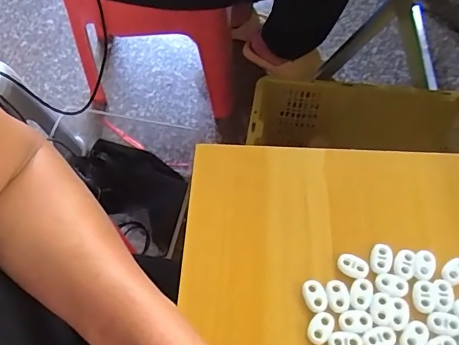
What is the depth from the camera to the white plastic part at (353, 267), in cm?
32.8
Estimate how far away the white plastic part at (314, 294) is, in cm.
31.9
